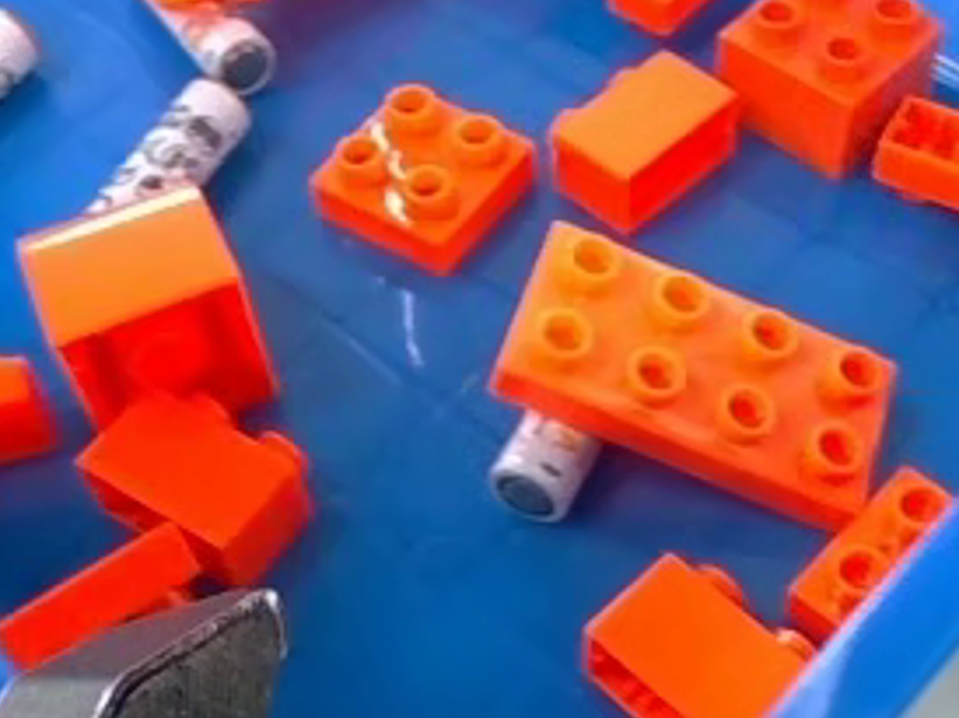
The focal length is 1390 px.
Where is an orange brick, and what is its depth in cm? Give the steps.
Position in the image: (656, 362)
Edges: (522, 305), (875, 450)
Size in pixels = sqrt((875 - 522)^2 + (450 - 305)^2) = 382 px
Physical size: about 6.0 cm
Depth = focal length * physical size / size in pixels = 1390 * 6.0 / 382 = 21.8 cm
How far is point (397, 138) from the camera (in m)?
0.257
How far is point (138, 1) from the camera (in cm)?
28.8
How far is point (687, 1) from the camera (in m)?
0.277
